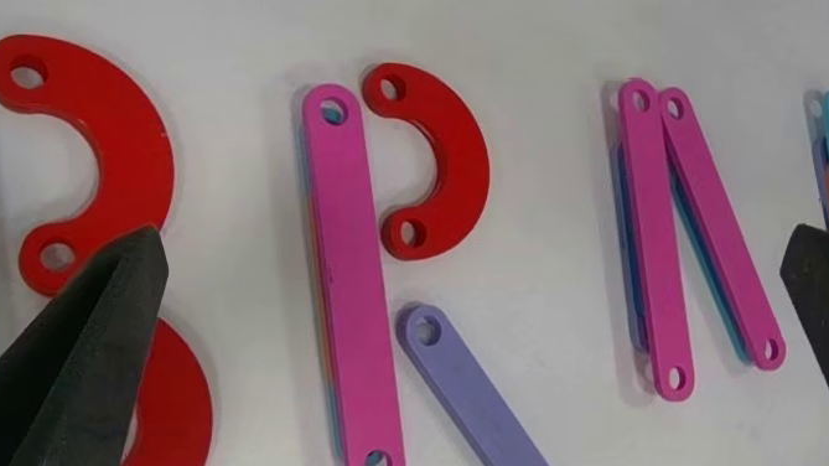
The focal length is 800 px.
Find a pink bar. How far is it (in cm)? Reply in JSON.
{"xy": [338, 155], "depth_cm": 25.7}
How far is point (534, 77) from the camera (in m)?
0.315
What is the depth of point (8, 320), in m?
0.214
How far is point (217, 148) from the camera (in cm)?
24.9
